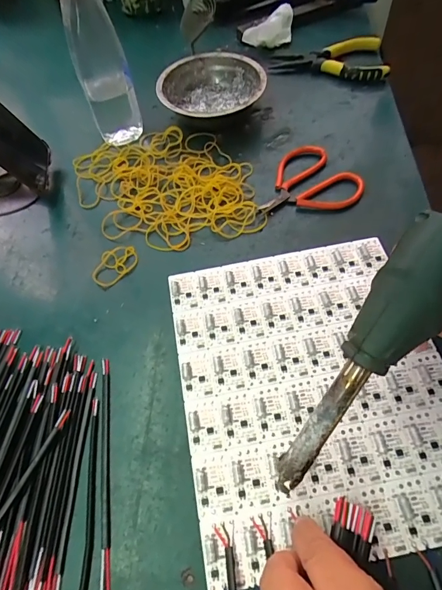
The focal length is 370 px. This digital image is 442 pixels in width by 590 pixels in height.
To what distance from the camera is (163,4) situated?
552 millimetres

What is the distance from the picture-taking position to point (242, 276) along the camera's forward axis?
345 millimetres

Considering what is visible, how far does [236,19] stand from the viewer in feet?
1.59

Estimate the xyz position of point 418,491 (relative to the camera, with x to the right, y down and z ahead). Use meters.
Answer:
(0.132, 0.131, 0.247)

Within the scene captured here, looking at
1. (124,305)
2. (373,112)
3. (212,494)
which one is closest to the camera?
(212,494)

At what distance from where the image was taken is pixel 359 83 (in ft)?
1.48

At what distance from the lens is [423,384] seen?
0.28 metres

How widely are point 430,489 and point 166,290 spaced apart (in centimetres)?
25.0

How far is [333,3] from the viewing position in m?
0.48

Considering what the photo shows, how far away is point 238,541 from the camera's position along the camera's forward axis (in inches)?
9.41

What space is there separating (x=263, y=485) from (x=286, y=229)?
231mm

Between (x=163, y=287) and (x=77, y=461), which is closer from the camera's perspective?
(x=77, y=461)

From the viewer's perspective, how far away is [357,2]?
479mm

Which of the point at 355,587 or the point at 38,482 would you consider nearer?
the point at 355,587

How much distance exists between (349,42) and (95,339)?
1.524ft

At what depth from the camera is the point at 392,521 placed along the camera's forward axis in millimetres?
239

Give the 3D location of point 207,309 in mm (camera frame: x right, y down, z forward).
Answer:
(-12, 13, 330)

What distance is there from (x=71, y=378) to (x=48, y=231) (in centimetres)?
17.0

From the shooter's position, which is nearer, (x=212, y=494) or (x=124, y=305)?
(x=212, y=494)

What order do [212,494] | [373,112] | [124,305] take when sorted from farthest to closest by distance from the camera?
[373,112], [124,305], [212,494]

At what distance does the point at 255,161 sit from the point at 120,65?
0.17m

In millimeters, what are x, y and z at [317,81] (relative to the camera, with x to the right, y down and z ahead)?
(121, -266, 461)

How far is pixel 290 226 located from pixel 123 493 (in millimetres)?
276
